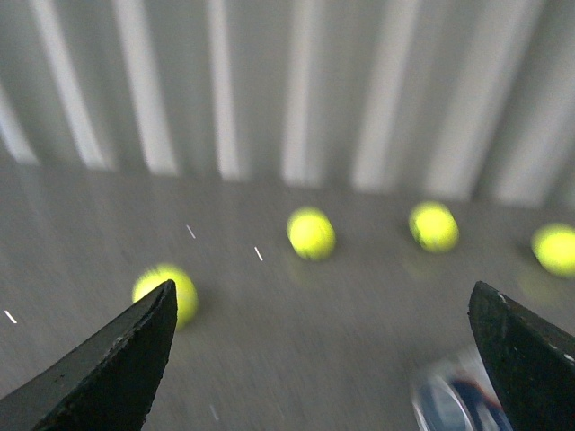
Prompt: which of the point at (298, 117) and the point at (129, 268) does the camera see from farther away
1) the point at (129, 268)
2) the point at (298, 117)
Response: 2

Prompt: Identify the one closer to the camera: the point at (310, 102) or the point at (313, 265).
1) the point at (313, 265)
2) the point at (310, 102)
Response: 1

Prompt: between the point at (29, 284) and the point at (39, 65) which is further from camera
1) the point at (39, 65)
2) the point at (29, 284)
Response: 1

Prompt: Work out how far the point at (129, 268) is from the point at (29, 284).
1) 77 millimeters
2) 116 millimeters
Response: 2

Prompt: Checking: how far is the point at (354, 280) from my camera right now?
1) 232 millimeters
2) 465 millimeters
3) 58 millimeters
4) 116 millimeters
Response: 2

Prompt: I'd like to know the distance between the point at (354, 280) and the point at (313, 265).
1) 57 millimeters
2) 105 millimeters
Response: 1

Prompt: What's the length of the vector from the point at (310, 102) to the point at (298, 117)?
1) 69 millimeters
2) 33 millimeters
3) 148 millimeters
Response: 2

